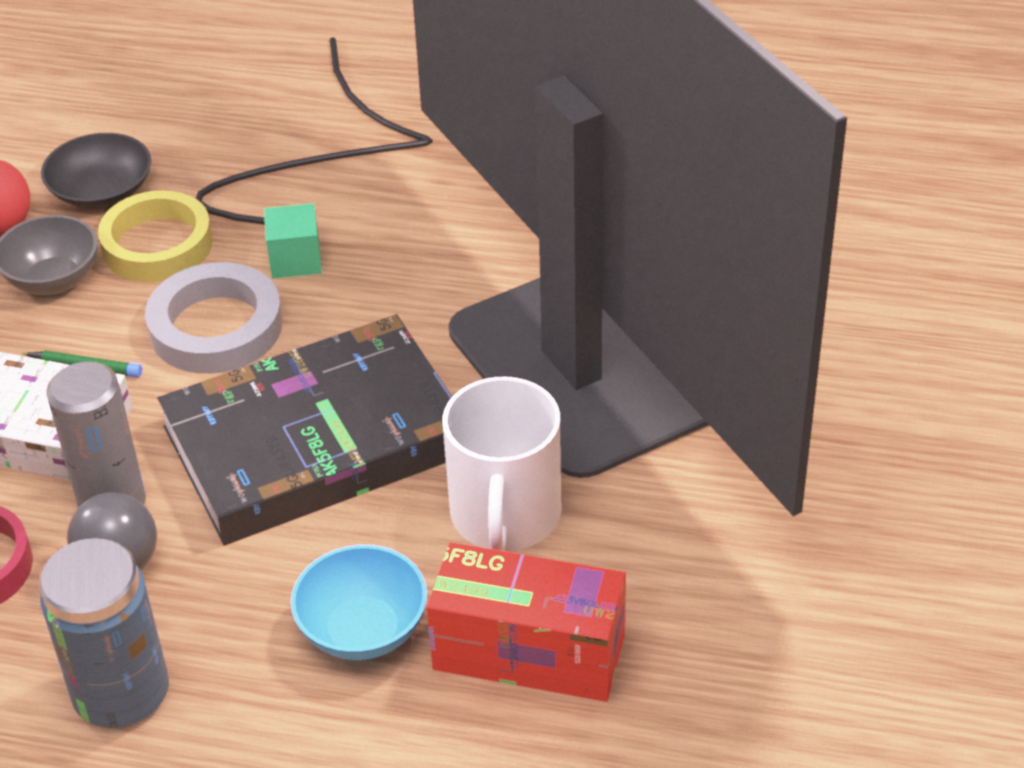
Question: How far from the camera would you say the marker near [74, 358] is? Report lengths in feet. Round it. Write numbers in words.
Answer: five feet

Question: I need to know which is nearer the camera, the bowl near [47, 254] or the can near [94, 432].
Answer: the can

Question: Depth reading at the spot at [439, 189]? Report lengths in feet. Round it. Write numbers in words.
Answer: six feet

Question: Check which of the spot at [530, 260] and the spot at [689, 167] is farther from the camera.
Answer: the spot at [530, 260]

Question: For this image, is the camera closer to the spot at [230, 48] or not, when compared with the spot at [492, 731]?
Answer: no

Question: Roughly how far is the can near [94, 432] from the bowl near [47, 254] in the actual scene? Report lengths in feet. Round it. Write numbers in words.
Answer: one foot

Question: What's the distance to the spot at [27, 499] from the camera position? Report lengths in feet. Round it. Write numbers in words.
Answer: five feet

